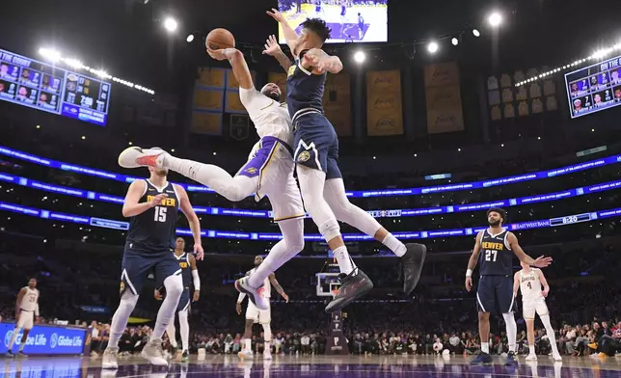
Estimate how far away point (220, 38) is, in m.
5.148
